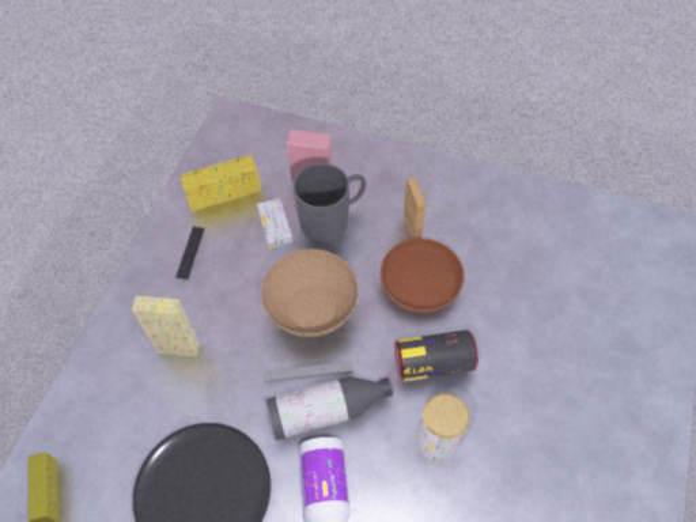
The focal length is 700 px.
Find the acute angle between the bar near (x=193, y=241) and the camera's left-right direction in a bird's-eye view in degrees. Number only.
80
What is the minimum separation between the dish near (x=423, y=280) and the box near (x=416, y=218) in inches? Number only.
0.3
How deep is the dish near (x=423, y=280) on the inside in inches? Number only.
0.9
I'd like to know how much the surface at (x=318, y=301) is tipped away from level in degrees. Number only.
0
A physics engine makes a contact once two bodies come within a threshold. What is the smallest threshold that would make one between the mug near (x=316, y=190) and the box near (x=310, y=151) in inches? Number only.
1.4
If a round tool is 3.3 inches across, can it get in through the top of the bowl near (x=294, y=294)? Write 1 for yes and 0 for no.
1
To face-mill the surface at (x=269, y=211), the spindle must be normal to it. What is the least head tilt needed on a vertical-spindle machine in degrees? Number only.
0
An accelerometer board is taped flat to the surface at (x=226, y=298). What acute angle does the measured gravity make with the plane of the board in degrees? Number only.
90
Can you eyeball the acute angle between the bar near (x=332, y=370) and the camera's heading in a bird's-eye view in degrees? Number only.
84
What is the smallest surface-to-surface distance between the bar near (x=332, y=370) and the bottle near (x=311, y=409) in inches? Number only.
0.9
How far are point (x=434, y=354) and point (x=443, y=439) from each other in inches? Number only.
6.2
